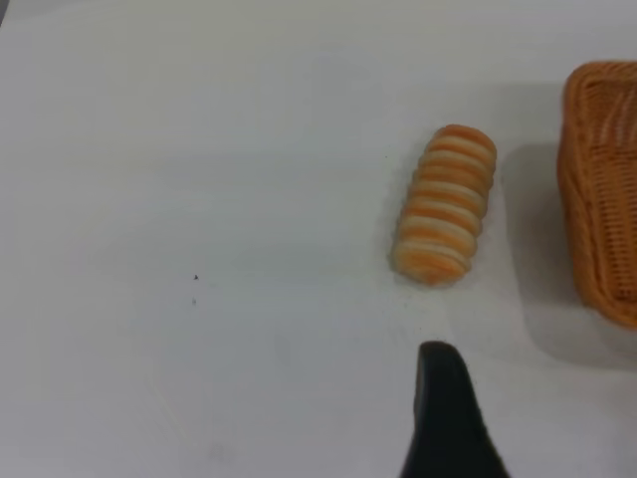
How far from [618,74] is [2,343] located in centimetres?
51.7

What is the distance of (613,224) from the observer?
1.674ft

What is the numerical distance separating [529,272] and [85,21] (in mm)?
480

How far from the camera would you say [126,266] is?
48.8 centimetres

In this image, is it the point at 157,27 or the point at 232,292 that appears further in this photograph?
the point at 157,27

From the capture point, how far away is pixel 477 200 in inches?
19.42

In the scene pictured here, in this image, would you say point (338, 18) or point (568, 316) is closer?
point (568, 316)

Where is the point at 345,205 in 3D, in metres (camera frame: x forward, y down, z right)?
(0.524, -0.035, 0.018)

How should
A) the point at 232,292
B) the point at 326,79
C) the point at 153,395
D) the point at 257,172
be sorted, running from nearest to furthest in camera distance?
the point at 153,395 → the point at 232,292 → the point at 257,172 → the point at 326,79

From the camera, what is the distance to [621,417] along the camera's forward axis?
45.3cm

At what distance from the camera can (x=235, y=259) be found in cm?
49.6

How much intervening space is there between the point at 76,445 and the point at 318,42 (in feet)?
1.379

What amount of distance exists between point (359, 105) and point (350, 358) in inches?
9.70

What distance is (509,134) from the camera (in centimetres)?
56.8

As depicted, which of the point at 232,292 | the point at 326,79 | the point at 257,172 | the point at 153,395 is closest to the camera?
the point at 153,395

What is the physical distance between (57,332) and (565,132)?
1.340ft

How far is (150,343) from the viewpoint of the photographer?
0.460 meters

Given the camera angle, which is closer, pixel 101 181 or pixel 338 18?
pixel 101 181

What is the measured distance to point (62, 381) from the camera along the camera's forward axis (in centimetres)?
44.4

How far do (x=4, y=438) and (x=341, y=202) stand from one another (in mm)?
308

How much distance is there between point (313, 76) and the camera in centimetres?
58.8

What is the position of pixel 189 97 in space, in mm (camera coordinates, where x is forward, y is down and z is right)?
(568, -139, -126)

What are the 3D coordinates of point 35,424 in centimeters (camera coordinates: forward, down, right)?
(43.0, 12.5, -20.2)
